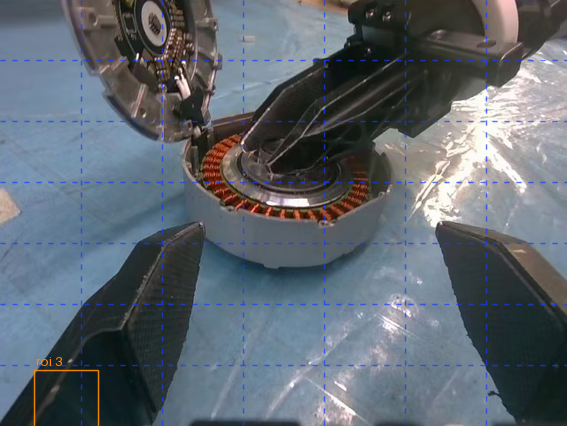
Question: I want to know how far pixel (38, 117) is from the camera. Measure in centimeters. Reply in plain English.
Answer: In this image, the depth of pixel (38, 117) is roughly 21.8 centimetres.

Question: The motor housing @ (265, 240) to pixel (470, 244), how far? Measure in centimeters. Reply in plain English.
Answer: The distance separating the motor housing @ (265, 240) and pixel (470, 244) is roughly 6.6 centimetres.

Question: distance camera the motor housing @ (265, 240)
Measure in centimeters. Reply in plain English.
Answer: The motor housing @ (265, 240) sits 12.7 centimetres from the camera.

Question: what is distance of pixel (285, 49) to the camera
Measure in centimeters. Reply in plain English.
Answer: The estimated depth of pixel (285, 49) from the camera is 39.5 centimetres.

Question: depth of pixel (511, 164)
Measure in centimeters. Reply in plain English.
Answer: In camera coordinates, pixel (511, 164) has a depth of 24.9 centimetres.

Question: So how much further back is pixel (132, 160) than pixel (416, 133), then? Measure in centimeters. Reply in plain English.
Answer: The difference in camera distance, pixel (132, 160) minus pixel (416, 133), is 3.1 centimetres.

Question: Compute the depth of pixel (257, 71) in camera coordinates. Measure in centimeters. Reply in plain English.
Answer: The estimated depth of pixel (257, 71) from the camera is 32.8 centimetres.

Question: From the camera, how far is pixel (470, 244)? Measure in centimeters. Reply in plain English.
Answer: From the lens, pixel (470, 244) is about 8.7 centimetres away.

